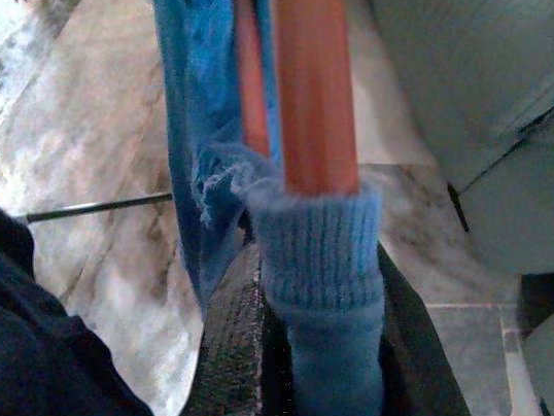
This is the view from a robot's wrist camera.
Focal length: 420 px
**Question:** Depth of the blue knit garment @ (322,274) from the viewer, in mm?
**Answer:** 57 mm

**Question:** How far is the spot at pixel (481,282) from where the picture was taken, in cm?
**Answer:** 75.1 cm

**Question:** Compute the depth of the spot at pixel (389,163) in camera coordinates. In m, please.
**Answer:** 0.844 m

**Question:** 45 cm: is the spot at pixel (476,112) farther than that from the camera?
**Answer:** Yes

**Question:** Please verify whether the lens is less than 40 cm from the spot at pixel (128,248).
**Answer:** No

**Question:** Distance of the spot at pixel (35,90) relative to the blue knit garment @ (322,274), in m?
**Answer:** 1.050 m

